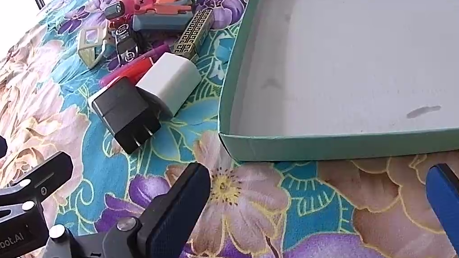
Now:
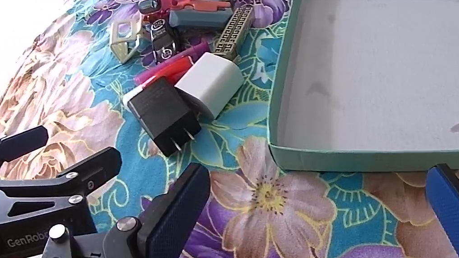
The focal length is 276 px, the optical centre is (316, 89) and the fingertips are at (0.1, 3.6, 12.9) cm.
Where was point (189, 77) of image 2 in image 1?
[148, 76]
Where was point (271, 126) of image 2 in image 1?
[222, 117]
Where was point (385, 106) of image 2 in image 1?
[339, 96]
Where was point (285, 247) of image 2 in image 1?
[241, 238]
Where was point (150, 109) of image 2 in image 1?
[112, 108]
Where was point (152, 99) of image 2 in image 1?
[114, 98]
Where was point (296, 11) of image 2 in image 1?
[252, 11]
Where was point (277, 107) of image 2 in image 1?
[229, 99]
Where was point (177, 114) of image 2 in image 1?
[136, 112]
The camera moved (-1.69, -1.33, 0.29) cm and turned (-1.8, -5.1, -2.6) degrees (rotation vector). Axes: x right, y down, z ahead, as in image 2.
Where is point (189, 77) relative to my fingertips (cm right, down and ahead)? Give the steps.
In image 1: (148, 76)
Lens distortion: too large to triangulate
Estimated depth ≈ 20.6 cm
Right of the camera ≈ -10.3 cm
Down from the camera ≈ -1.0 cm
Offset = (right, down, depth) - fingertips = (-10.3, -1.0, 20.6) - (0.1, 3.6, 12.9) = (-10.4, -4.6, 7.7) cm
If I closed now, would that point be between the fingertips? no
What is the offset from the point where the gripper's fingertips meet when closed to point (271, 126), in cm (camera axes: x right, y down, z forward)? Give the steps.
In image 1: (222, 117)
Lens distortion: too large to triangulate
Estimated depth ≈ 17.3 cm
Right of the camera = (x - centre x) * depth / focal length = (271 - 316) * 17.3 / 276 = -2.8 cm
Down from the camera = (y - centre y) * depth / focal length = (126 - 89) * 17.3 / 276 = 2.3 cm
Offset = (right, down, depth) - fingertips = (-2.8, 2.3, 17.3) - (0.1, 3.6, 12.9) = (-2.9, -1.3, 4.4) cm
If I closed now, would that point be between the fingertips? no
